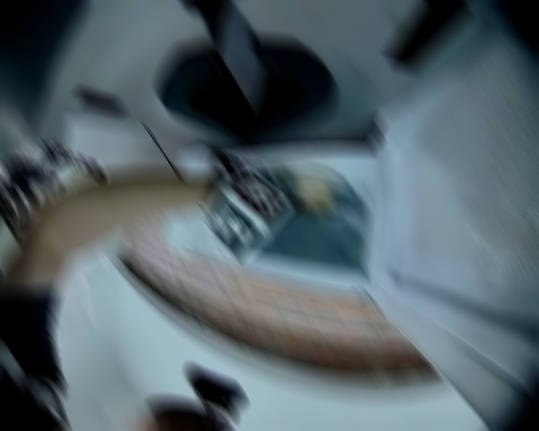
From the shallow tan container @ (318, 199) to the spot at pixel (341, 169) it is 8 cm.
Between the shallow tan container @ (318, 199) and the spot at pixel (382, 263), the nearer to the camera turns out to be the spot at pixel (382, 263).
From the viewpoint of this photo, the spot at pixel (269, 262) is 23 cm away.
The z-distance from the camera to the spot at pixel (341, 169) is 25 cm.
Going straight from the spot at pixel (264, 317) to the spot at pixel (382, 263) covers 50 cm.
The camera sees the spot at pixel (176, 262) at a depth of 67 cm.
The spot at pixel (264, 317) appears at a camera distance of 49 cm.
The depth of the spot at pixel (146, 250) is 78 cm.
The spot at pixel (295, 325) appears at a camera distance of 45 cm.
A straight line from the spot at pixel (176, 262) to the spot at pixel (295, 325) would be 66 cm long.
